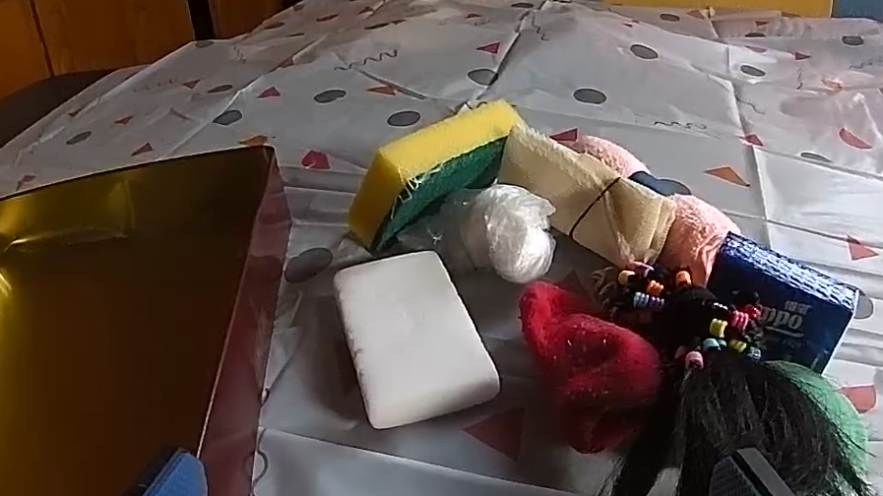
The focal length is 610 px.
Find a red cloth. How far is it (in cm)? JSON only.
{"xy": [599, 370], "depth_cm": 22.9}
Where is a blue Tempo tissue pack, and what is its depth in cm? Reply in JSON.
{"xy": [807, 303], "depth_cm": 24.0}
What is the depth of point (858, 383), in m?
0.259
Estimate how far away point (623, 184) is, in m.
0.310
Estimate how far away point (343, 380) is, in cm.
27.6
